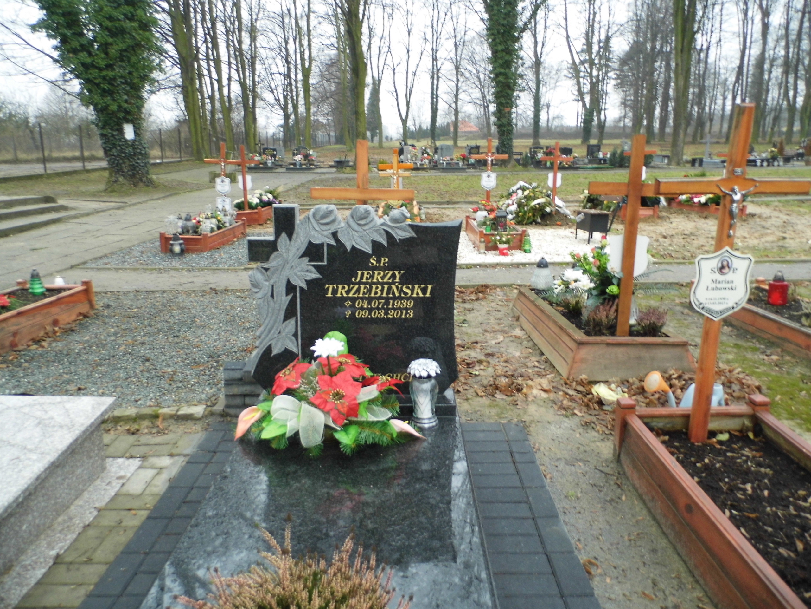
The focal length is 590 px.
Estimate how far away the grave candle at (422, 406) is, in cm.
259.5
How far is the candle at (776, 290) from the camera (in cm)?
450.0
